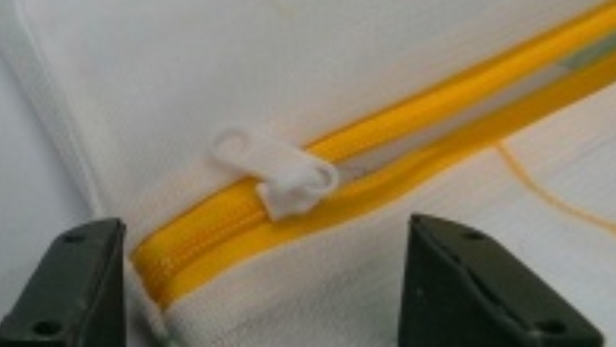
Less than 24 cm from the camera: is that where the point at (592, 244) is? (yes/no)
Yes
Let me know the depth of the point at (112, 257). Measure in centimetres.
I'd say 8 cm.
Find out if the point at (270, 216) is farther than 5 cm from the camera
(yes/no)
Yes
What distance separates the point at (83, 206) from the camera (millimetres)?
About 109 mm from the camera.
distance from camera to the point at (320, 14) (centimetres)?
14 cm from the camera.
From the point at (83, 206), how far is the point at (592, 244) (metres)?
Around 0.09 m, point to point.
